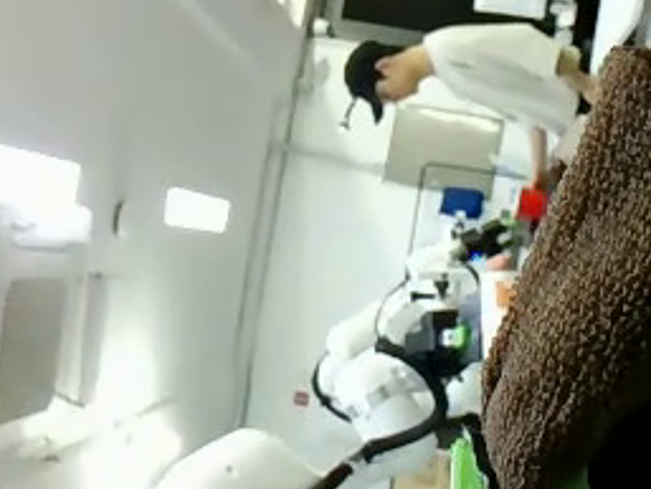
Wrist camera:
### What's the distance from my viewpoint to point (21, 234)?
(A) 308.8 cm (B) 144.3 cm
A

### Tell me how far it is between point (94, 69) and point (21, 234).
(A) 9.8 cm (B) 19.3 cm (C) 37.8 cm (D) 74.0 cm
D

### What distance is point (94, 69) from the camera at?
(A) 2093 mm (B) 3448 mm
B

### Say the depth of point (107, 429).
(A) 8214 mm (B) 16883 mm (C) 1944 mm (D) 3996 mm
D

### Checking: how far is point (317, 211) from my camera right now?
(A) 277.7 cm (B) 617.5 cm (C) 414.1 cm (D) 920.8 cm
B

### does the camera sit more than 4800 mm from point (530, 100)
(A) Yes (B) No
B

